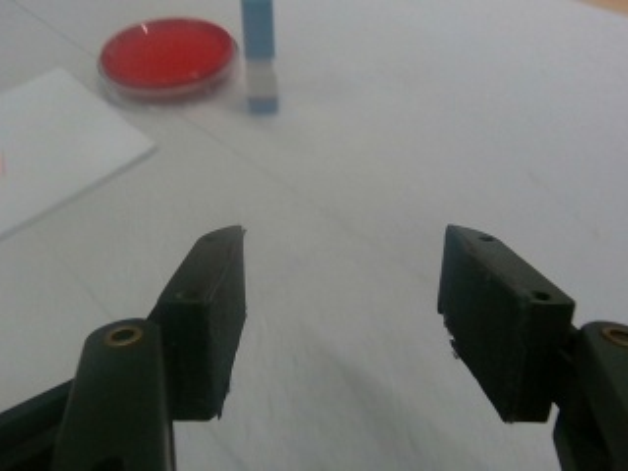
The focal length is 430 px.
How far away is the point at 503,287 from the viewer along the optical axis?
0.075m

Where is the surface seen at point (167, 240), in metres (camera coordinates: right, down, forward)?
(-0.061, 0.002, 0.176)

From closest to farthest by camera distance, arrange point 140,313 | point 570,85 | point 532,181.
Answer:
point 140,313
point 532,181
point 570,85

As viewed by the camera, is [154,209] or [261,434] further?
[154,209]

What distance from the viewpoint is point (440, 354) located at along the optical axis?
14.8 cm

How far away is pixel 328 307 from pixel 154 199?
93mm

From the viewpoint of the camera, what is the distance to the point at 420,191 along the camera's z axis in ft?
0.646

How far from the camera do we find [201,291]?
72 mm

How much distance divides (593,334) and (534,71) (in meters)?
0.248

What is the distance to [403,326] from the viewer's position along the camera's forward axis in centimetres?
15.4

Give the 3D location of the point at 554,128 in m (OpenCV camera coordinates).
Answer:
(0.128, -0.057, 0.229)

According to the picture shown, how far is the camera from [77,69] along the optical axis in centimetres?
25.7

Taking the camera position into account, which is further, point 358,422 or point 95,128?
point 95,128

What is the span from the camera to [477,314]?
3.29 inches

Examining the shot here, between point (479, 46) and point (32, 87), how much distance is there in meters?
0.279

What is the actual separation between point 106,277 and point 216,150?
8.2cm

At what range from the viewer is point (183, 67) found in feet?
0.775

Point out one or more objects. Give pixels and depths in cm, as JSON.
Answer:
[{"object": "dish", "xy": [167, 50], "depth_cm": 24.8}]
